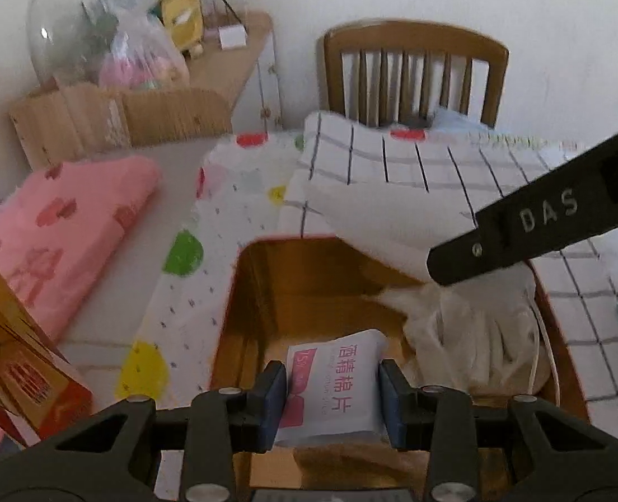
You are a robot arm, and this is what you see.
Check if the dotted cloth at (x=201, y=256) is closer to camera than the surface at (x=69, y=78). yes
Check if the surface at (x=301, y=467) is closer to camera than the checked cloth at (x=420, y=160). yes
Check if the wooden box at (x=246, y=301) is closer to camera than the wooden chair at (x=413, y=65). yes
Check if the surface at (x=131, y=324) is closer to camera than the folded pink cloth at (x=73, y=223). yes
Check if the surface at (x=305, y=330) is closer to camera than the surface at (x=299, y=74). yes
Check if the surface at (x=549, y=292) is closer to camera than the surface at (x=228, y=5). yes
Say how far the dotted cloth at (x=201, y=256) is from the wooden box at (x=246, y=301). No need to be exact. 11 centimetres
